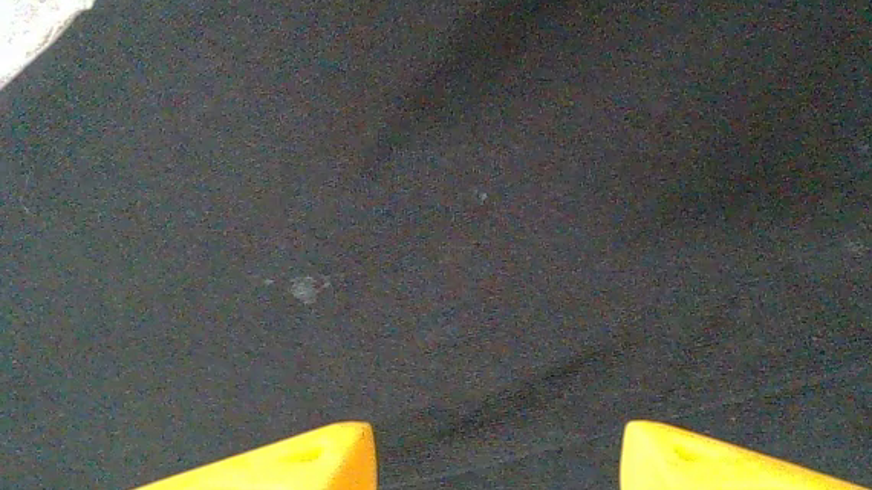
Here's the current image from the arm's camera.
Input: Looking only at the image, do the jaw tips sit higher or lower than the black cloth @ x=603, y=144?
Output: Lower.
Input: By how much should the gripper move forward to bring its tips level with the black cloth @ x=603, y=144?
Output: 5.2 centimetres.
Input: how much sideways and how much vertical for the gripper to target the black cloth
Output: Right: 2.2 centimetres, up: 3.2 centimetres.
